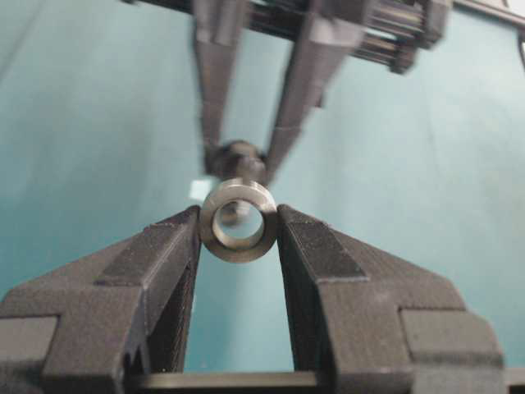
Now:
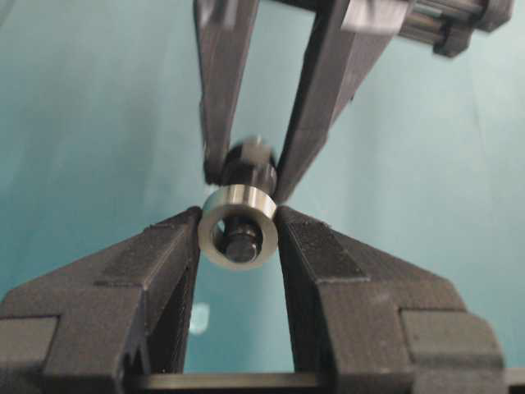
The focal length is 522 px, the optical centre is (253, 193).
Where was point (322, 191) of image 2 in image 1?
[301, 192]
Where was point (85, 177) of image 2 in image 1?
[93, 179]
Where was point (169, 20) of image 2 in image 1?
[165, 46]
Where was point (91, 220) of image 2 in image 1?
[99, 214]
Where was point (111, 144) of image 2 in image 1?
[116, 151]
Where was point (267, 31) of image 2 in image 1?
[252, 56]
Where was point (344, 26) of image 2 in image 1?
[311, 42]
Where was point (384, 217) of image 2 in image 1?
[356, 215]
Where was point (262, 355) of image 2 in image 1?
[249, 327]
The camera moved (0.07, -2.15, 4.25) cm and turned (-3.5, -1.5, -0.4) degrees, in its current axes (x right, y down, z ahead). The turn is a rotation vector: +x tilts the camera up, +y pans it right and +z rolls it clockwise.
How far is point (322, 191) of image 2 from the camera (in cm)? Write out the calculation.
Match in image 1: (301, 192)
Lens distortion: small
Corrected for the turn = (301, 192) rotated by (3.5, 1.5, 0.4) degrees = (315, 160)
Disparity in y = 160 - 191 = -31 px
Pixels from centre = 160 - 193 = -33 px
Depth = (focal length · move down - pixels from centre · move ahead) / disparity = (522 · (-2.15) - (-33) · 4.25) / (-31) = (-1122.3 - (-140.25)) / (-31) = -982.05 / (-31) = 31.7 cm
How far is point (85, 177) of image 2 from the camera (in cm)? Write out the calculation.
Match in image 1: (93, 179)
Lens distortion: small
Corrected for the turn = (93, 179) rotated by (3.5, 1.5, 0.4) degrees = (108, 146)
Disparity in y = 146 - 177 = -31 px
Pixels from centre = 146 - 193 = -47 px
Depth = (focal length · move down - pixels from centre · move ahead) / disparity = (522 · (-2.15) - (-47) · 4.25) / (-31) = (-1122.3 - (-199.75)) / (-31) = -922.55 / (-31) = 29.8 cm
